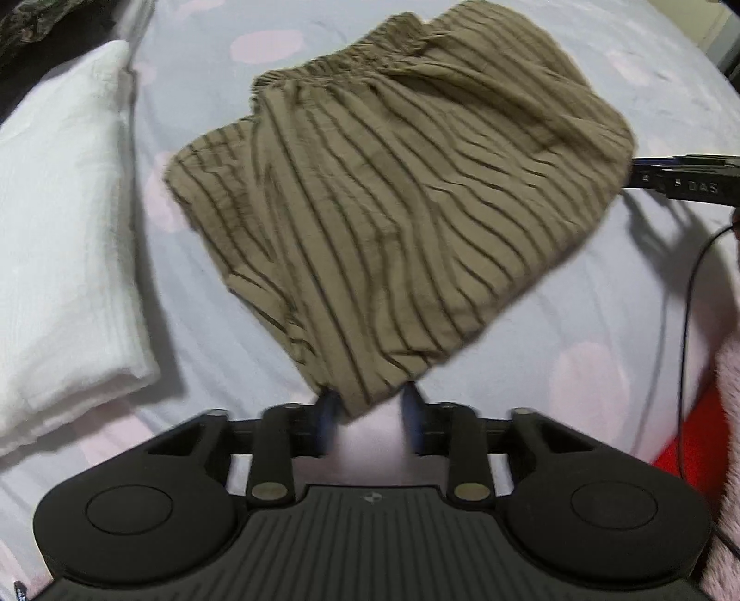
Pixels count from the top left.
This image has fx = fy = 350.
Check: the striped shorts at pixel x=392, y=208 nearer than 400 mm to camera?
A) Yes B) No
A) Yes
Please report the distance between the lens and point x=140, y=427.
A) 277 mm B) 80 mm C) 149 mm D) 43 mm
C) 149 mm
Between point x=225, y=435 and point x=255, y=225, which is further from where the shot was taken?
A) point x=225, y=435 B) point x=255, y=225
B) point x=255, y=225
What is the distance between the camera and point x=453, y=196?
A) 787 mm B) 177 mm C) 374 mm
B) 177 mm
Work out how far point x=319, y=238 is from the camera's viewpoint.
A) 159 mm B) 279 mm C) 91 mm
A) 159 mm
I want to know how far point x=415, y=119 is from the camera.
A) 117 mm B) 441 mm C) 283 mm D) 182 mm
D) 182 mm
